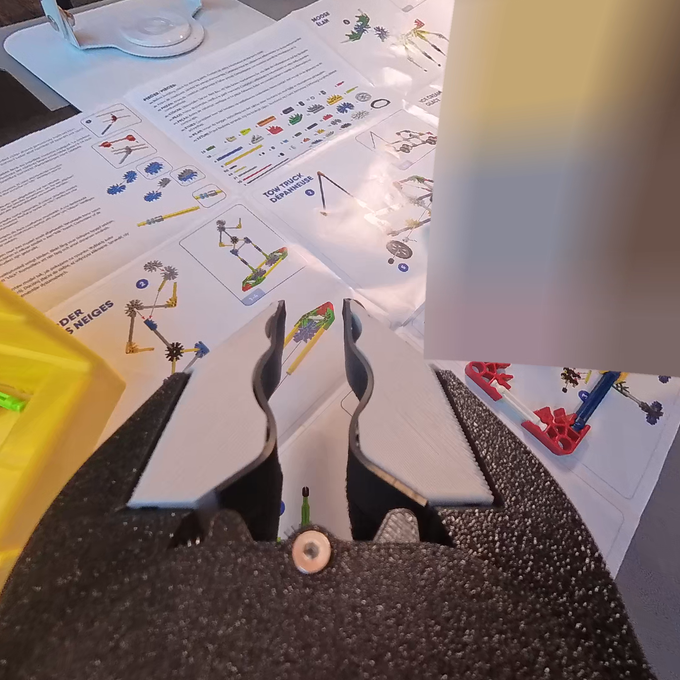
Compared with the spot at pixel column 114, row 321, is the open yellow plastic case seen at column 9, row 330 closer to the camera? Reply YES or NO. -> YES.
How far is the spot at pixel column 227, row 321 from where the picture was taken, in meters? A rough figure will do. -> 0.19m, roughly.
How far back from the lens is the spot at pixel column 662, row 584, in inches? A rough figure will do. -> 6in from the camera.
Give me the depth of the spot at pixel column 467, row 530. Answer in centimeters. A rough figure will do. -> The spot at pixel column 467, row 530 sits about 6cm away.
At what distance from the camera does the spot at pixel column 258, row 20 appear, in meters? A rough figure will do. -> Approximately 0.34m.
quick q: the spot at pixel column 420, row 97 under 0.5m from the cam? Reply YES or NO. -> YES.
